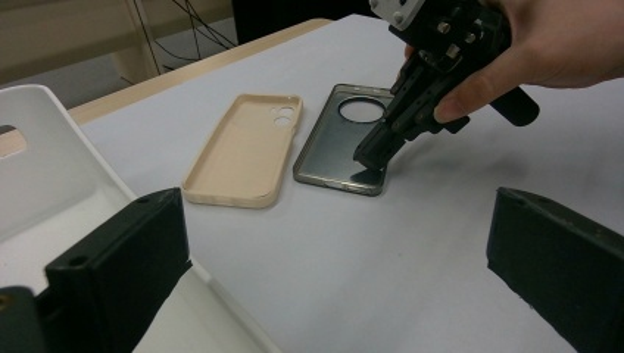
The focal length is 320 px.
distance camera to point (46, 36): 128 centimeters.
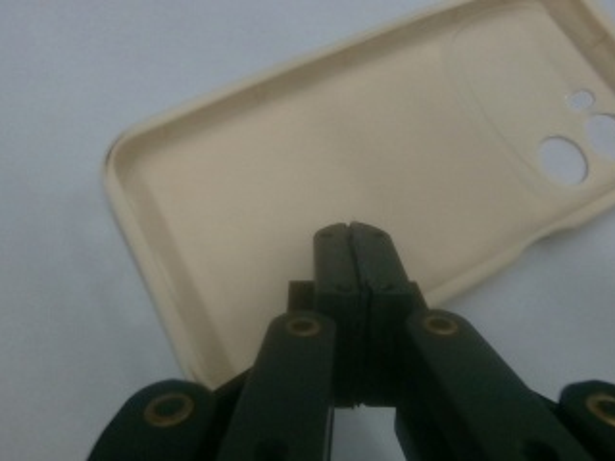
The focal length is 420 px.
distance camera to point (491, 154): 13 centimeters.
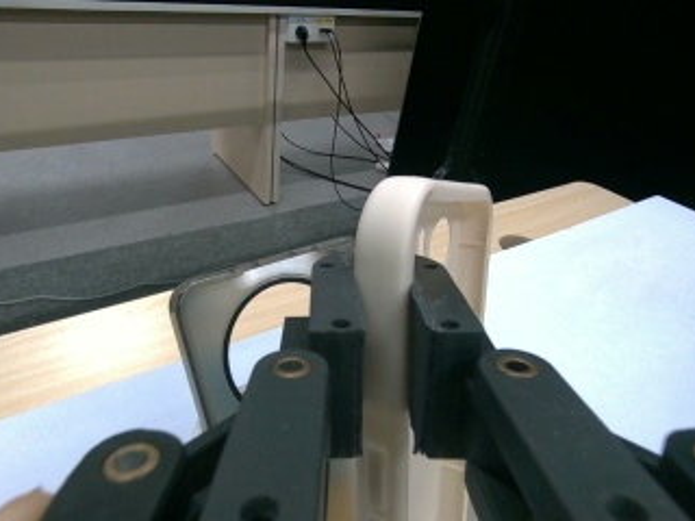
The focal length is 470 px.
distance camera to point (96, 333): 34 centimeters.
